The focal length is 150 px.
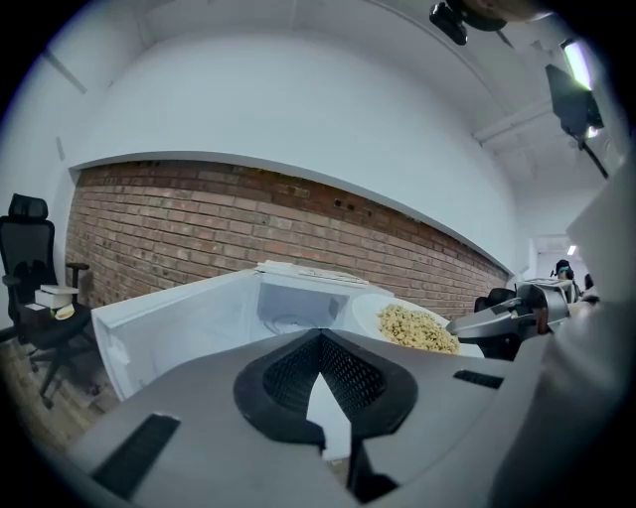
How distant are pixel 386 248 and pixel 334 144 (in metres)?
0.621

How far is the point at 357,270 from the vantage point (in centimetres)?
79.5

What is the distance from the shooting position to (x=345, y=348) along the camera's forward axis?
7.8 cm

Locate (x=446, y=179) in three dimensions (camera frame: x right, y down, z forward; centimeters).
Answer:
(87.2, -52.1, 77.5)

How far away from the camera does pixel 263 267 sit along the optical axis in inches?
17.95

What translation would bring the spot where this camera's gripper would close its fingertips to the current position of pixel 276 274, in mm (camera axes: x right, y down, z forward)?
(-127, 1, 304)

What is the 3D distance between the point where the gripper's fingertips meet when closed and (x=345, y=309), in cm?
39.4

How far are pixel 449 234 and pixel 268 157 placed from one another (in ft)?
4.154

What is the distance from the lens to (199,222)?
2.012ft

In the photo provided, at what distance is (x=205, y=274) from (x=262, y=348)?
75.6 cm

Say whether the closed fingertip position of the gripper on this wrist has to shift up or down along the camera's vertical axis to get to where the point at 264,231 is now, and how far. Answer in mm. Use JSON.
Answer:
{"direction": "up", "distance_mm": 165}

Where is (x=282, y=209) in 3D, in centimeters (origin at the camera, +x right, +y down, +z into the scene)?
(-17.6, -22.1, 70.2)

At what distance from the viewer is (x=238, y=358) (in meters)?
0.064

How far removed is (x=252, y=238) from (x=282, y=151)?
41.6cm

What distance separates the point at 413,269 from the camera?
89.1 centimetres

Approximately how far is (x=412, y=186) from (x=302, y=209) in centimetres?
62.0

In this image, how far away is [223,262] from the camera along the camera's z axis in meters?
0.644

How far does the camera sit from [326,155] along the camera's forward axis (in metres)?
0.597

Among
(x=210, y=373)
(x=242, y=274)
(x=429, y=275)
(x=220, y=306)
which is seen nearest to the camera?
(x=210, y=373)

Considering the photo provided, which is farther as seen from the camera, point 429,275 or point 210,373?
point 429,275

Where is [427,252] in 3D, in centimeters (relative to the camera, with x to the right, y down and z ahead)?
(76.5, -1.8, 92.0)

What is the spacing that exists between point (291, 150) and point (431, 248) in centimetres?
107.6

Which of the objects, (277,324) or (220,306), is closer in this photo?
(220,306)

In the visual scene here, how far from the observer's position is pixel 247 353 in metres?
0.070

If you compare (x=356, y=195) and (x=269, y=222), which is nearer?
(x=269, y=222)

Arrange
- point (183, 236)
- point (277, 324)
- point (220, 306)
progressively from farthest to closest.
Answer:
point (183, 236), point (277, 324), point (220, 306)

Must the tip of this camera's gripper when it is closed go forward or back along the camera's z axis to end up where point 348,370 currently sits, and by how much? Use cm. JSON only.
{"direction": "back", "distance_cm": 3.7}
